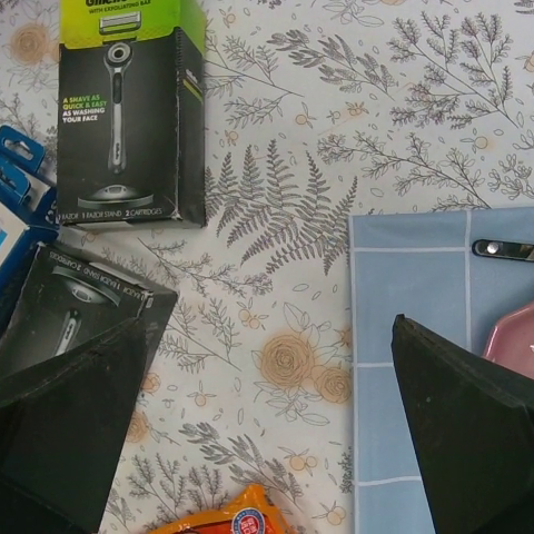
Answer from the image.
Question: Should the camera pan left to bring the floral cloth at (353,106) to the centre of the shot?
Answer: no

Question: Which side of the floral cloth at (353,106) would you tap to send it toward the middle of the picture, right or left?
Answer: right

